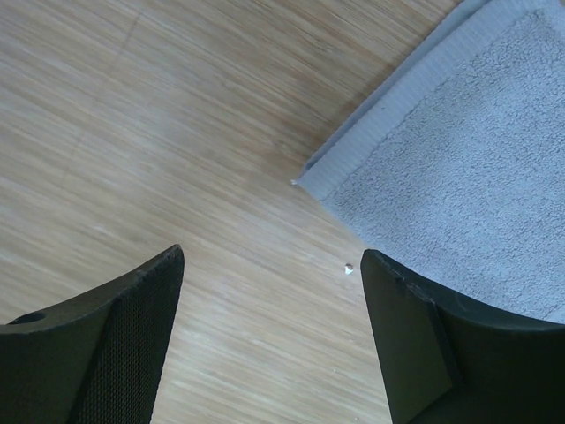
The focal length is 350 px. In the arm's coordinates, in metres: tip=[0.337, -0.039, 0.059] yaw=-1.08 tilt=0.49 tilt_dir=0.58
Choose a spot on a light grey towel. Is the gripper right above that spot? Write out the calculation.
Light grey towel: at (444, 177)
Where the gripper would land: (280, 215)
Gap right in the picture ≈ 0.083 m
Gap up in the picture ≈ 0.025 m
Picture right, in the arm's axes = (cos(yaw), sin(yaw)) = (cos(-1.08), sin(-1.08)) = (0.471, -0.882)
Picture up, in the arm's axes = (-sin(yaw), cos(yaw)) = (0.882, 0.471)
Move = gap right × picture right + gap up × picture up = 0.083 × (0.471, -0.882) + 0.025 × (0.882, 0.471) = (0.061, -0.061) m
Target = tip + move = (0.337, -0.039) + (0.061, -0.061) = (0.398, -0.100) m
Distance to move = √(0.061² + (-0.061)²) = 0.086 m
Lined up (within 0.02 m)? 0.086 ≥ 0.02, so no
